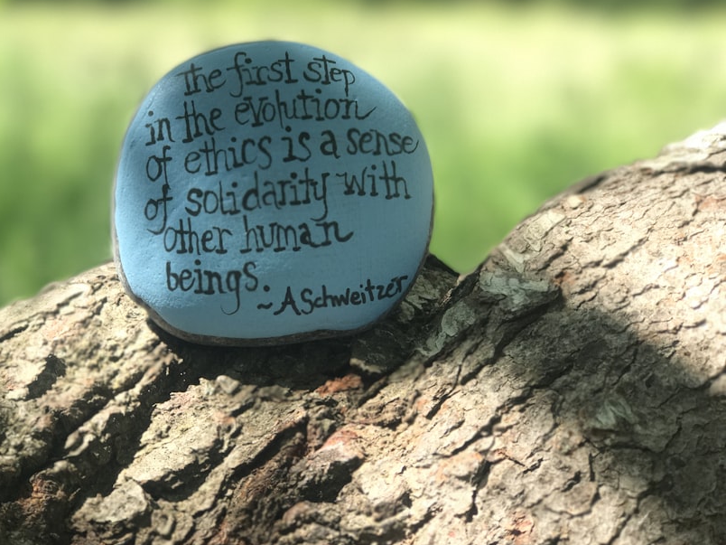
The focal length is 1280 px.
To fit around the blue painted stone at 270,198, the fingers should spread 93 millimeters.
The z-distance from the camera to the blue painted stone at 270,198 is 366 millimeters.
